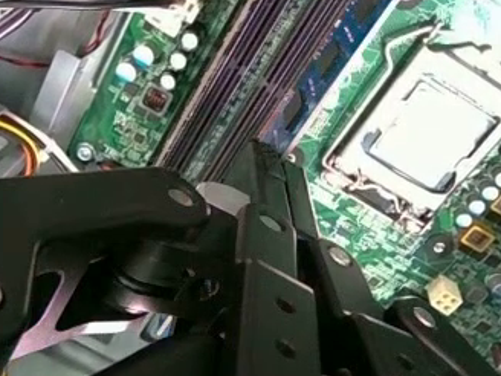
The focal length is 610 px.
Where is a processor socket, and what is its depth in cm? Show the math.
Pixel: (428, 127)
Edge pixels: (373, 187), (478, 70)
Size in pixels = √((478 - 373)² + (187 - 70)²) = 157 px
Physical size ≈ 5.8 cm
Distance = focal length × physical size / size in pixels = 610 × 5.8 / 157 = 22.5 cm
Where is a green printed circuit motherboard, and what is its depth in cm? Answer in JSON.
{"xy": [489, 101], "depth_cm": 21.8}
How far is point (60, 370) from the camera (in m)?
0.309
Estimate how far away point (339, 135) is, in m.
0.234
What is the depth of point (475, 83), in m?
0.216
